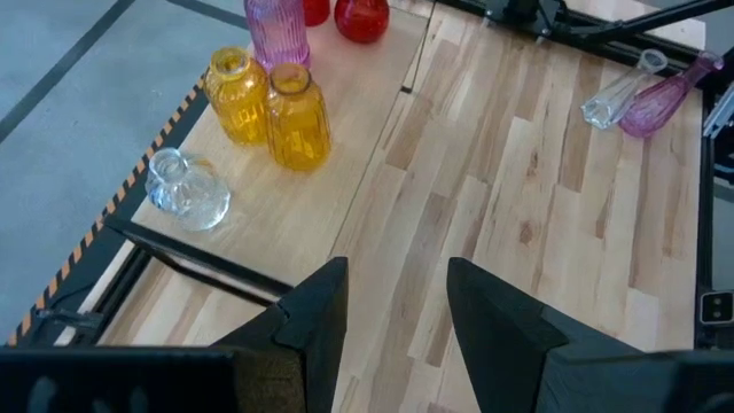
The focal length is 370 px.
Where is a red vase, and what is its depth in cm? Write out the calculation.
Position in the image: (362, 22)
Edge pixels: (336, 21), (388, 21)
Size in pixels = 388 - 336 = 52 px
True size ~ 6.4 cm
Distance = focal length * true size / size in pixels = 370 * 6.4 / 52 = 45.5 cm
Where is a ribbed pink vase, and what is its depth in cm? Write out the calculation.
Position in the image: (276, 22)
Edge pixels: (251, 36), (304, 29)
Size in pixels = sqrt((304 - 251)**2 + (36 - 29)**2) = 53 px
True size ~ 5.8 cm
Distance = focal length * true size / size in pixels = 370 * 5.8 / 53 = 40.5 cm
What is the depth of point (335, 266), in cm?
9.6
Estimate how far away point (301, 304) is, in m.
0.074
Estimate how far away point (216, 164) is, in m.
0.395
